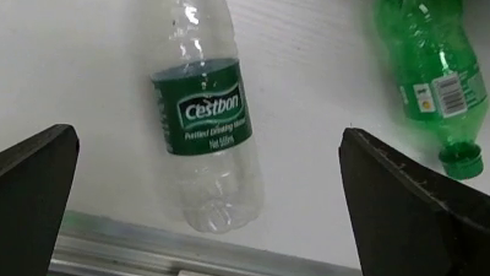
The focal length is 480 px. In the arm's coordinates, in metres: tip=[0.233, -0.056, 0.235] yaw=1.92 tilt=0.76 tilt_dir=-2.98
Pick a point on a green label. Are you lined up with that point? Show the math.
Green label: pixel (201, 97)
Going straight down, the gripper lands at: (167, 63)
Gap right in the image ≈ 0.019 m
Gap up in the image ≈ -0.019 m
Image right, in the arm's axes = (cos(yaw), sin(yaw)) = (cos(1.92), sin(1.92)) = (-0.342, 0.940)
Image up, in the arm's axes = (-sin(yaw), cos(yaw)) = (-0.940, -0.342)
Move = gap right × image right + gap up × image up = 0.019 × (-0.342, 0.940) + (-0.019) × (-0.940, -0.342) = (0.011, 0.024) m
Target = tip + move = (0.233, -0.056) + (0.011, 0.024) = (0.244, -0.032) m
Distance to move = √(0.011² + 0.024²) = 0.026 m
Lined up (within 0.02 m)? 0.026 ≥ 0.02, so no
